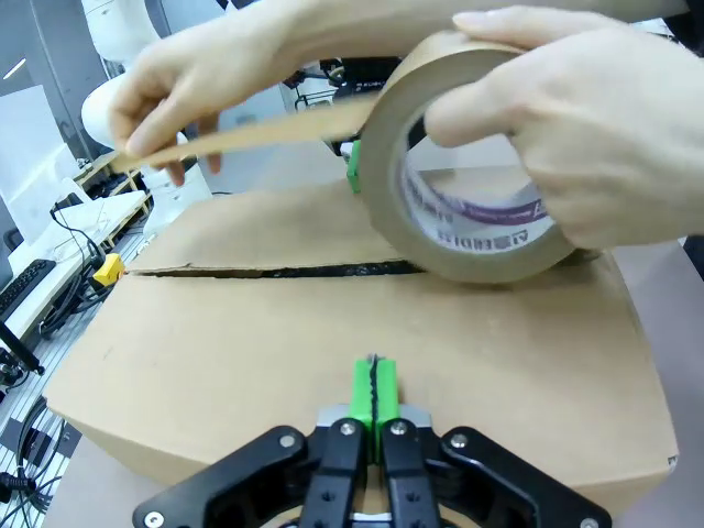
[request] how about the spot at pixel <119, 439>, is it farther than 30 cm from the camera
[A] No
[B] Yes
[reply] [A]
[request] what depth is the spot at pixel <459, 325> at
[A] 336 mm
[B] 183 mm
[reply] [B]
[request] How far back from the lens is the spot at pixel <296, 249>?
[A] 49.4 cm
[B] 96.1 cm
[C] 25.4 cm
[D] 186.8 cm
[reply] [C]
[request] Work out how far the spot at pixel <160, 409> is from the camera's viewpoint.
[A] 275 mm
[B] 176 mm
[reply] [B]
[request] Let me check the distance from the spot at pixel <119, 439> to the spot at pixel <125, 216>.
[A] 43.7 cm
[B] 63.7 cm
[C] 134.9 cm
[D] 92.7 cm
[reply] [D]
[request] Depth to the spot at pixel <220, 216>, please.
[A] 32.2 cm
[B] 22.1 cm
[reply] [A]
